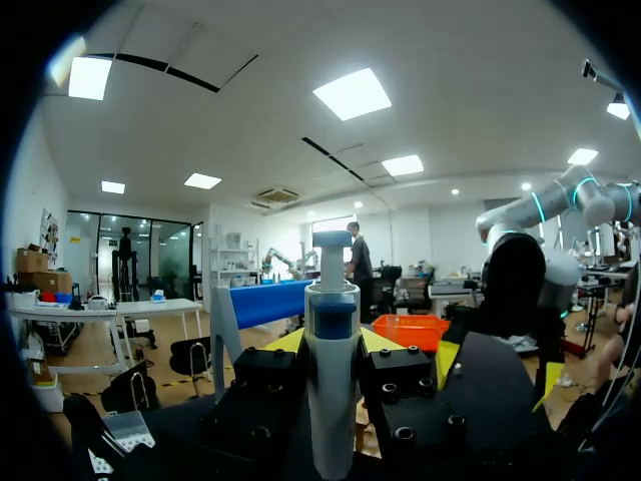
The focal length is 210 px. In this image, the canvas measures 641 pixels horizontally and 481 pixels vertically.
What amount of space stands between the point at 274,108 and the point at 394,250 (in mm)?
4508

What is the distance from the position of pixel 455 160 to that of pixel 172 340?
203.20 inches

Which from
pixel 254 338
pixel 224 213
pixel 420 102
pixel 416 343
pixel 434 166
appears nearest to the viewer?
pixel 416 343

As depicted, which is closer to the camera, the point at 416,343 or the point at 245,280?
the point at 416,343

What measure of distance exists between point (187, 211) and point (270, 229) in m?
2.52

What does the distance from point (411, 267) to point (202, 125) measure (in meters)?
4.56

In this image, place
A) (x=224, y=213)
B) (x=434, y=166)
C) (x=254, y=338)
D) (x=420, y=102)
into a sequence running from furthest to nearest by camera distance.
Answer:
1. (x=224, y=213)
2. (x=434, y=166)
3. (x=254, y=338)
4. (x=420, y=102)

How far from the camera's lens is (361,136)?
2404mm

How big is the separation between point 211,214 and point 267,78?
3.83 meters

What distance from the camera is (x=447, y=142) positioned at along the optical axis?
2359 millimetres

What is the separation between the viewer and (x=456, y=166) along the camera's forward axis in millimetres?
3035

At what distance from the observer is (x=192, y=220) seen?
5020mm

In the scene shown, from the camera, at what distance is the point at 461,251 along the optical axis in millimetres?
4591

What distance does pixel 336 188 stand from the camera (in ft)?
14.07

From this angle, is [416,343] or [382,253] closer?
[416,343]

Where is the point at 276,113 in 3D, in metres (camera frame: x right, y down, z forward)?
(-0.573, -1.460, 1.875)

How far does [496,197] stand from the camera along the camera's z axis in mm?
4043

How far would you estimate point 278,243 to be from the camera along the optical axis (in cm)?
602.5

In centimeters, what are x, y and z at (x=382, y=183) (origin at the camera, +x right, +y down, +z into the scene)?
(103.3, -134.6, 405.4)

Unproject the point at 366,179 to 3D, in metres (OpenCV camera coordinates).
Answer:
(0.666, -1.336, 3.823)

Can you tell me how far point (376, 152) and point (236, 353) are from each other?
310.7 centimetres

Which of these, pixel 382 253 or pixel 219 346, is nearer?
pixel 219 346

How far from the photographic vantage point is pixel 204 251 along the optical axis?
4434 millimetres
